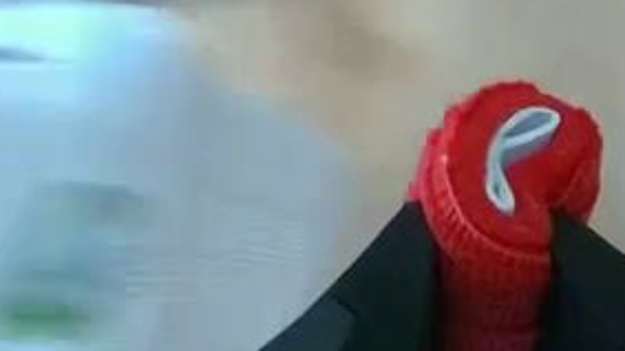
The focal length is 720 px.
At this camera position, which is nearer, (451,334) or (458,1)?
(451,334)

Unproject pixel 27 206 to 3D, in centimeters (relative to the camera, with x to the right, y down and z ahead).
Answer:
(-18.7, 1.9, 51.0)

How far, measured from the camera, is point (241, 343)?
32.3 centimetres

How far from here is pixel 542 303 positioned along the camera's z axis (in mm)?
86

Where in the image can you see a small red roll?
(506,182)

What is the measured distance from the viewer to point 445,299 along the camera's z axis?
0.293ft

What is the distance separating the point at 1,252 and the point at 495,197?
48.7 cm

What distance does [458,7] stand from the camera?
43.5 centimetres

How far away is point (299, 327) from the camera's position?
0.227ft

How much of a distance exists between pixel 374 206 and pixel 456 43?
4.43 inches

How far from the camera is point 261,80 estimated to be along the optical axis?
49.6 cm

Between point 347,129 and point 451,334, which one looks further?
point 347,129

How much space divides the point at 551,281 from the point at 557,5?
0.357 metres

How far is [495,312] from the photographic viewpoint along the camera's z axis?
0.288 feet

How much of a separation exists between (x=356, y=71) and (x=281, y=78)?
56mm

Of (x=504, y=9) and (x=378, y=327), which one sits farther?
(x=504, y=9)

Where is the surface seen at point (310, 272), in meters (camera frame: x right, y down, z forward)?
(0.000, 0.050, 0.380)

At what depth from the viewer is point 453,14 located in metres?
0.435
